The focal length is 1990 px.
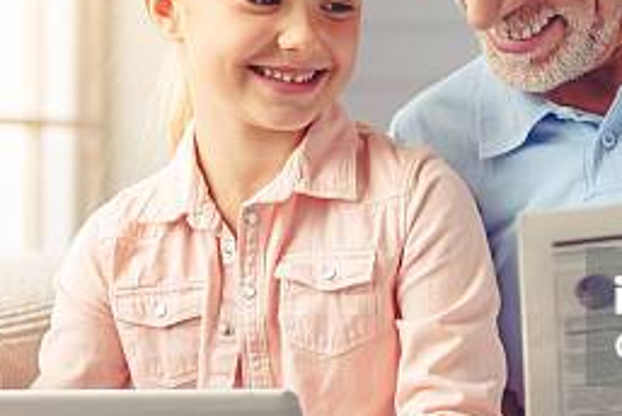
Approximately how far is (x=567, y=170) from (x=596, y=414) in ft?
1.65

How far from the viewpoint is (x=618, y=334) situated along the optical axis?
1.23 meters

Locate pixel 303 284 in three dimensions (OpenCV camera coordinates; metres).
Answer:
(-0.01, 0.06, 1.62)

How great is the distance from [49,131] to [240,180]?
6.78ft

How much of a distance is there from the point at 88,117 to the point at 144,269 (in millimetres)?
2268

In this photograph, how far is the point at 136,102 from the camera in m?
3.95

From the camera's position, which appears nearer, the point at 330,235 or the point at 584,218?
the point at 584,218

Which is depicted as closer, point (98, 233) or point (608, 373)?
point (608, 373)

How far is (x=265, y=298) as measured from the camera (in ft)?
5.33

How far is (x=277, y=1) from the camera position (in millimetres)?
1598

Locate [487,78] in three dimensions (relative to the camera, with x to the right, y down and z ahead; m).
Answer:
(0.16, -0.12, 1.79)

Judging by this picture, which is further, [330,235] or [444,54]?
[444,54]

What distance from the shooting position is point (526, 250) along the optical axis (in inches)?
47.5

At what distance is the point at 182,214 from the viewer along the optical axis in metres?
1.66

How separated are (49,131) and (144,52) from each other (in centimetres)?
35

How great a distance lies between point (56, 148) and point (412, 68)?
2.54ft

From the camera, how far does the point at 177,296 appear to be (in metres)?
1.64

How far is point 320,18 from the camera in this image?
1600 millimetres

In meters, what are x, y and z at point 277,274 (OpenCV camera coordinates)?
(-0.03, 0.05, 1.63)

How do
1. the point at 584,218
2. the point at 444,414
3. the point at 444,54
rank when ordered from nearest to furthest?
the point at 584,218 → the point at 444,414 → the point at 444,54

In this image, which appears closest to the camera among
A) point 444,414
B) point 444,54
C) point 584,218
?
point 584,218

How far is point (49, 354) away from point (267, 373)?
19 centimetres

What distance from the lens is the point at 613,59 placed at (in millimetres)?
1760
